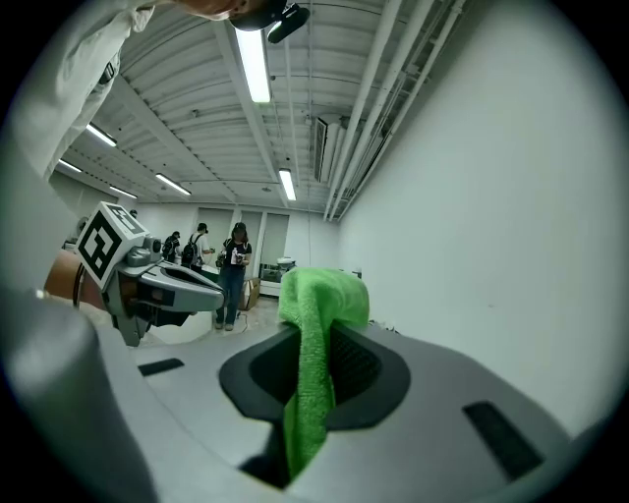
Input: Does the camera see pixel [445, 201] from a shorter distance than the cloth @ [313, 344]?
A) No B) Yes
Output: A
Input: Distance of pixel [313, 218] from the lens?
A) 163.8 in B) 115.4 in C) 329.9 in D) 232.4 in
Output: A
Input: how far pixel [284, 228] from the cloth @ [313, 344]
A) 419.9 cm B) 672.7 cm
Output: A
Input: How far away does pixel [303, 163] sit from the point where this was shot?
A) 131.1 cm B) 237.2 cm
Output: B
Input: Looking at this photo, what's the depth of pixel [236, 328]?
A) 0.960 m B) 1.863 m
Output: B
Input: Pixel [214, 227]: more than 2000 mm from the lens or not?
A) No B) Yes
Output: B
